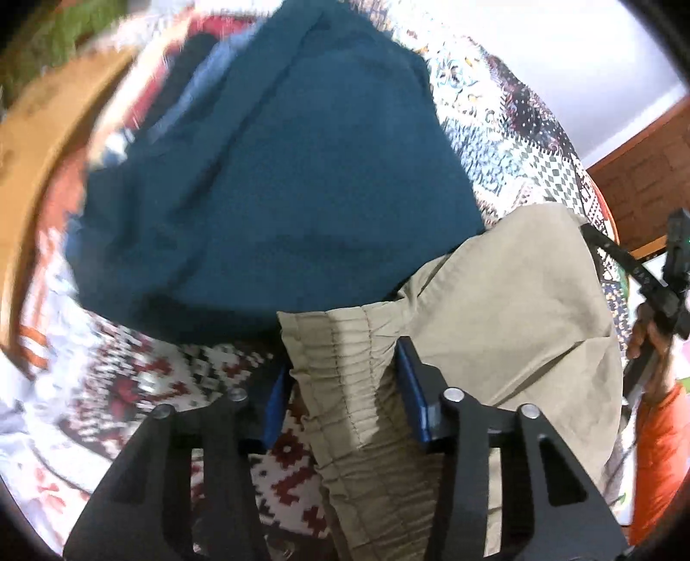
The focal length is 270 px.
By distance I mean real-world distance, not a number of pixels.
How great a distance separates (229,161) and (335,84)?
0.103m

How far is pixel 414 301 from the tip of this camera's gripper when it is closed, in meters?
0.043

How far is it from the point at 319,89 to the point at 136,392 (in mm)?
224

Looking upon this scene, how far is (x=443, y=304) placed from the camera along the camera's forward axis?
0.135 meters

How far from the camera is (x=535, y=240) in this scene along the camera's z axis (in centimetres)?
15.3

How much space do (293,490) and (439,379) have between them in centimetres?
9.3

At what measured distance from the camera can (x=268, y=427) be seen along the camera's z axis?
6.6 cm

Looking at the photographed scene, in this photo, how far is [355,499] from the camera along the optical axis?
80mm

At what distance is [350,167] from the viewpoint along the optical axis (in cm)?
14.8

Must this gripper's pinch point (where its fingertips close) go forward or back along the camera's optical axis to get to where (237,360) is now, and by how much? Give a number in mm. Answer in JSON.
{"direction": "forward", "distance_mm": 22}

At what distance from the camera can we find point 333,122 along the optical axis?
149mm

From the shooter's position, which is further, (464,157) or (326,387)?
(464,157)

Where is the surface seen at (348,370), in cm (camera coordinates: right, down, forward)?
(0.1, 3.8, 10.5)

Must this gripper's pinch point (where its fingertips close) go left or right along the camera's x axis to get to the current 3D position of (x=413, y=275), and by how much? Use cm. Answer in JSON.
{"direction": "right", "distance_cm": 3.7}

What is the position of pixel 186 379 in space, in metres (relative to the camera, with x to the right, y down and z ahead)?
(-0.097, 0.061, 0.130)

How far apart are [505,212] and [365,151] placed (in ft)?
0.402

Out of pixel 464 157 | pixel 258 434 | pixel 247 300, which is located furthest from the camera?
pixel 464 157

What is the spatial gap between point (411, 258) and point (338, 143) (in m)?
0.082

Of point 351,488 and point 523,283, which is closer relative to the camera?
point 351,488

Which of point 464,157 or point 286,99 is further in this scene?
point 464,157

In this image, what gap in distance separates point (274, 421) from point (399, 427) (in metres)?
0.053

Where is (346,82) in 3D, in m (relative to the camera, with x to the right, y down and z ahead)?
(0.000, -0.148, 0.161)

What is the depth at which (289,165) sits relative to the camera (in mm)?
132

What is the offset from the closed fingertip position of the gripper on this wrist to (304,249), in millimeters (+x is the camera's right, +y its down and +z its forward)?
(-21, -49, 0)

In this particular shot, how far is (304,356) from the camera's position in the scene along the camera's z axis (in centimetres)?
10.1

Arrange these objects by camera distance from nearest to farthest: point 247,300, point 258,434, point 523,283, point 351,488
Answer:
point 258,434 → point 351,488 → point 247,300 → point 523,283

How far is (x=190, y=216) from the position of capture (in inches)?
4.14
